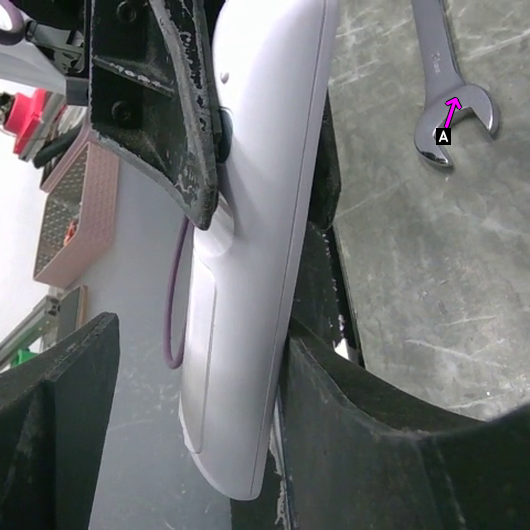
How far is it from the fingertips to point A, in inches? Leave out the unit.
9.1
